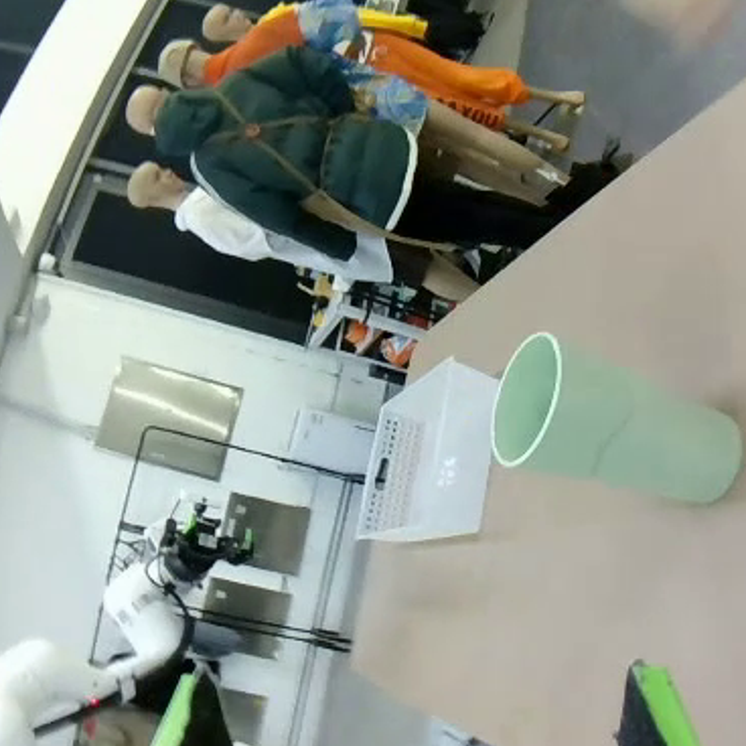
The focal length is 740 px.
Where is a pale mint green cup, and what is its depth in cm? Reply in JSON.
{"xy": [576, 416], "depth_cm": 41.2}
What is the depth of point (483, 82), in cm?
275.0
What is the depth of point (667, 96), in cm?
222.7
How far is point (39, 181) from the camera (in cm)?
369.0
